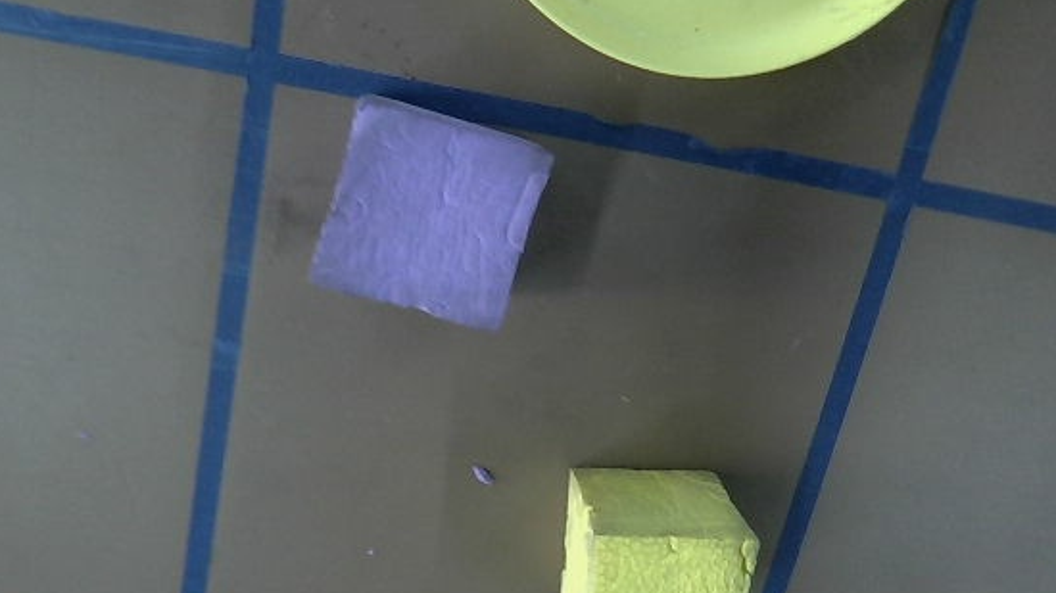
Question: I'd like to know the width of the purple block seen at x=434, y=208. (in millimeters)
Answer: 59 mm

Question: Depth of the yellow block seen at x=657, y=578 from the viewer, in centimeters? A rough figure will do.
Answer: 30 cm

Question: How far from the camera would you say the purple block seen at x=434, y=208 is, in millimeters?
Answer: 267 mm

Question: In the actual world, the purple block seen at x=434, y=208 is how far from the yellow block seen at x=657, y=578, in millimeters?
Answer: 145 mm

